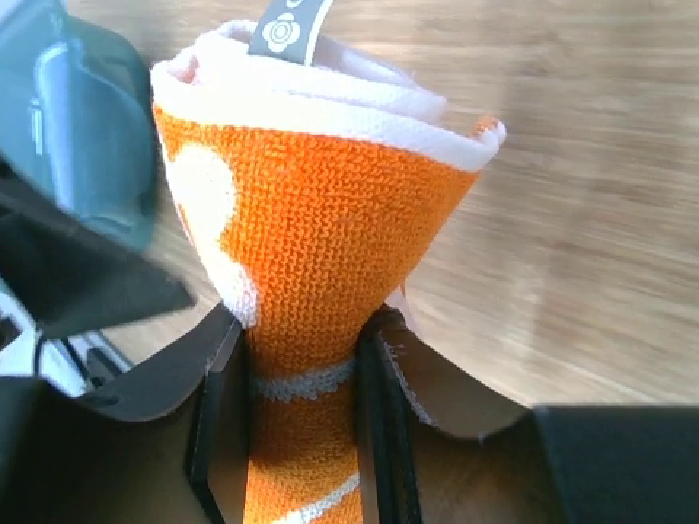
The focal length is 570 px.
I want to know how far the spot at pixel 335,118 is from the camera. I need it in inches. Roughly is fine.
~4 inches
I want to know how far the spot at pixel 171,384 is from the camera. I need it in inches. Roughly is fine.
~3 inches
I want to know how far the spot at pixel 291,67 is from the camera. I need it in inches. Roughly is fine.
~4 inches
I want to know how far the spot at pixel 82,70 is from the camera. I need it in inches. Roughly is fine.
~15 inches
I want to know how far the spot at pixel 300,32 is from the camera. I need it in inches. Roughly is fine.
~4 inches
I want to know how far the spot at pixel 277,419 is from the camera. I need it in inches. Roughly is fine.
~5 inches
